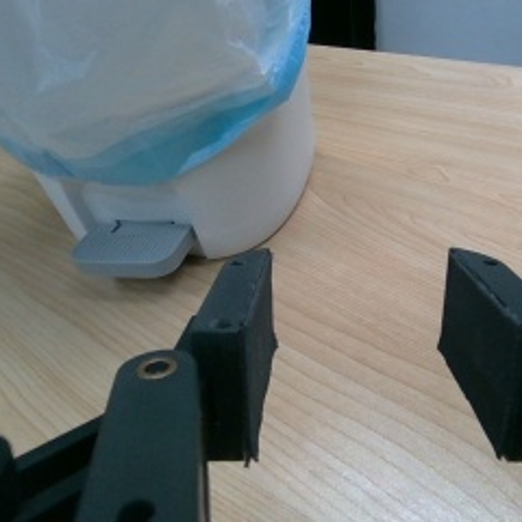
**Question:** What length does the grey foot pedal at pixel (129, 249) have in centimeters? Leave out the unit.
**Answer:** 7

